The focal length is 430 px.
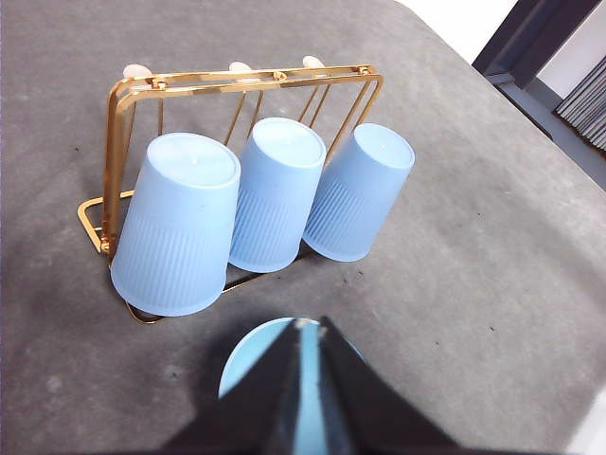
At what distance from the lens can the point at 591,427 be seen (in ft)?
1.507

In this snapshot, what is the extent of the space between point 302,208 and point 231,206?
71mm

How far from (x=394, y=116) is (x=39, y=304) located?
567 millimetres

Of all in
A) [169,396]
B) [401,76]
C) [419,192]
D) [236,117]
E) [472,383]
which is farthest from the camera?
[401,76]

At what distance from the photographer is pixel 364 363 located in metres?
0.092

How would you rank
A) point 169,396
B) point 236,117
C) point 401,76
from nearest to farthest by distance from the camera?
point 169,396 < point 236,117 < point 401,76

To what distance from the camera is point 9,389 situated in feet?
0.939

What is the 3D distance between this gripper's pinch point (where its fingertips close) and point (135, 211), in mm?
193

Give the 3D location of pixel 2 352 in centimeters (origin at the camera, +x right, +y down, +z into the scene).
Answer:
(-21.3, 8.6, 29.7)

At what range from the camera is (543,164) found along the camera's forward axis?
31.89 inches

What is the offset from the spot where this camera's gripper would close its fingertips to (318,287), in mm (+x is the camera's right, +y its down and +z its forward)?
(7, 31, 312)

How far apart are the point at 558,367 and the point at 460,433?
0.181 metres

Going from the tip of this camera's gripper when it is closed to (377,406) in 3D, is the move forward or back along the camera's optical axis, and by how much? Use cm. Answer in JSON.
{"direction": "back", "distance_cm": 4.6}

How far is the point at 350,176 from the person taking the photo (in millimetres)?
360

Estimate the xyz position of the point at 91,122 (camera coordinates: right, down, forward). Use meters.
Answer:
(-0.229, -0.110, 0.453)

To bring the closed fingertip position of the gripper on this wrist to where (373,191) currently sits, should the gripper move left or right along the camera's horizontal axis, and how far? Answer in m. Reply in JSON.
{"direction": "right", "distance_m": 0.052}

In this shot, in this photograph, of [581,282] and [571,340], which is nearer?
[571,340]

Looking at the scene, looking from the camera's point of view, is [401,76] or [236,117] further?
[401,76]

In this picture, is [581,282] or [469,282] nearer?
[469,282]

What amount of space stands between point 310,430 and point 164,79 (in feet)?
0.876

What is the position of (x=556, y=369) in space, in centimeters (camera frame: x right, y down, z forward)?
(28.1, 16.1, 49.4)

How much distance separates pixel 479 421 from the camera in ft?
1.350

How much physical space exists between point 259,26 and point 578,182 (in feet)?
2.132

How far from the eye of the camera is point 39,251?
34.9cm

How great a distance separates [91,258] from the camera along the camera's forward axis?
1.190 ft

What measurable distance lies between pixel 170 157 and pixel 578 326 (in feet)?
1.803

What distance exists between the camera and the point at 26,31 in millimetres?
498
